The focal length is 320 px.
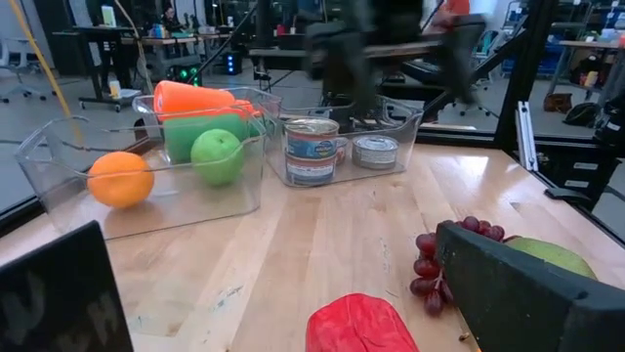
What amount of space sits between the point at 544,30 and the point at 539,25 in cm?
1.3

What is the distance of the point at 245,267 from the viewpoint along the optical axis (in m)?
0.326

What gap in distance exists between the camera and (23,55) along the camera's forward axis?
4.140 metres

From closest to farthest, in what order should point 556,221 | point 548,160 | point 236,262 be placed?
1. point 236,262
2. point 556,221
3. point 548,160

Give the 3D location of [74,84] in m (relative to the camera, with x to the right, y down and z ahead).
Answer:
(-3.293, -1.294, 4.285)

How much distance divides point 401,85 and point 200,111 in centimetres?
72.4

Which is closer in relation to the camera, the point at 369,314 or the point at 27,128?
the point at 369,314

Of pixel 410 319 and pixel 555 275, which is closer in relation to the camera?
pixel 555 275

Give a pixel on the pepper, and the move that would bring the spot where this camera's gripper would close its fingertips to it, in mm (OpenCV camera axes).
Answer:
(361, 323), offset (19, 70, 87)

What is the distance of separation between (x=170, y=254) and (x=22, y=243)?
166 mm

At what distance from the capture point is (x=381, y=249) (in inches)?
14.17

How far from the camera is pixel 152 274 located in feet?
1.019

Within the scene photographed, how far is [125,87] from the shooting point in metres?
3.902

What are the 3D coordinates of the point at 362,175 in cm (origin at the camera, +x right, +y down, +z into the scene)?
(7.9, -0.6, 52.8)

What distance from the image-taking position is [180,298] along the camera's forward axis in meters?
0.061

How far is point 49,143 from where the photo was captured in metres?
0.387

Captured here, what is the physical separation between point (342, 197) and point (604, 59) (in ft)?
18.116

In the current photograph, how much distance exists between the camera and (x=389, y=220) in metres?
0.416
